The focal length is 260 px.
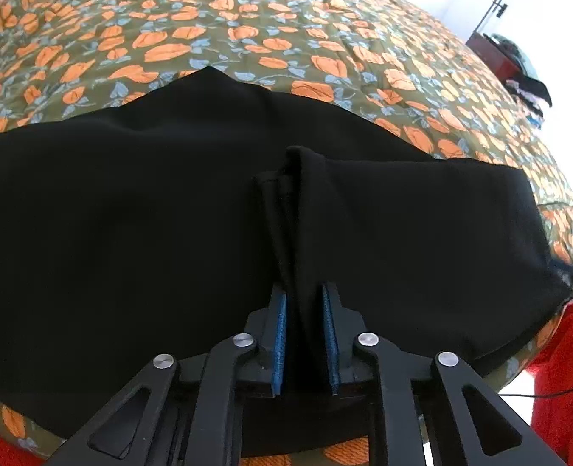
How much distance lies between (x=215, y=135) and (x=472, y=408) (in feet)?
0.583

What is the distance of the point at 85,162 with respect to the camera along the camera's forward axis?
0.396 feet

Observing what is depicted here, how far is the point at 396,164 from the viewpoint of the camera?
15.8 centimetres

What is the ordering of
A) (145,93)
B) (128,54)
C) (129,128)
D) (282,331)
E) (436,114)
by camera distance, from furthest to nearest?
(436,114) → (128,54) → (145,93) → (129,128) → (282,331)

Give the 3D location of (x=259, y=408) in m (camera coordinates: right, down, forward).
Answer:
(-0.013, 0.081, 0.101)

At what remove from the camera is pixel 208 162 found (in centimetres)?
14.1

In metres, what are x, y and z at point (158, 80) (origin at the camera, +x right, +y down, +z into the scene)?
(-0.122, -0.140, 0.193)

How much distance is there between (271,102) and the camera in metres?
0.168

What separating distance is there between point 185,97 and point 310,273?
0.147 m

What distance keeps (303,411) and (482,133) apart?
1.377ft

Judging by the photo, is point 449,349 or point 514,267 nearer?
point 449,349

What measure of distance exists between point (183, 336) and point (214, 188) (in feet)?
0.255

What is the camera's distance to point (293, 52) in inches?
10.44

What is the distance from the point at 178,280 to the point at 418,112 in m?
0.297

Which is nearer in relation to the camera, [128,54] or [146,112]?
[146,112]

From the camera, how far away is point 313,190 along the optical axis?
0.431 ft

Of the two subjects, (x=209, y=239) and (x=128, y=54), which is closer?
(x=209, y=239)

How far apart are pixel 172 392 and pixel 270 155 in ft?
0.437

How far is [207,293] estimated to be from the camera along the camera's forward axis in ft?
0.386

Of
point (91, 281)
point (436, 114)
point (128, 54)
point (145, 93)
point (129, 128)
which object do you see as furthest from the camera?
point (436, 114)

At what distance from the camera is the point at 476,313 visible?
137mm

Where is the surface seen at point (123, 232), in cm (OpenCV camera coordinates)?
(-8.6, 0.1, 11.9)

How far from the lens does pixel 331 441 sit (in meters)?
0.104
